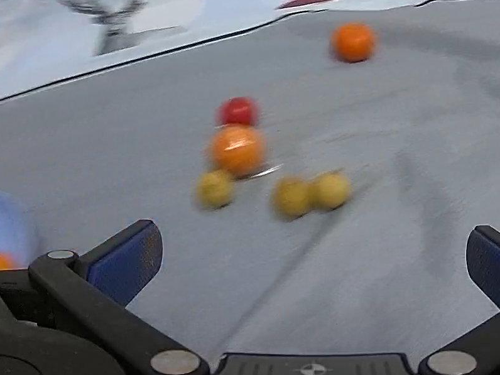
If this image loads line by line from the bottom up, which of the yellow fruit located at (289, 198) or the red cherry tomato located at (240, 110) appears on screen first?
=> the yellow fruit
If the red cherry tomato located at (240, 110) slid into the yellow-green small fruit located at (331, 189), which way would the yellow-green small fruit located at (331, 189) get knocked from the camera's view, right or left?
=> right
Rotate this image 180 degrees: would the yellow-green small fruit located at (331, 189) then appear higher than the red cherry tomato located at (240, 110)?
=> yes
Is pulling the red cherry tomato located at (240, 110) to the left in the photo a way to move it away from the yellow-green small fruit located at (331, 189)?
=> yes
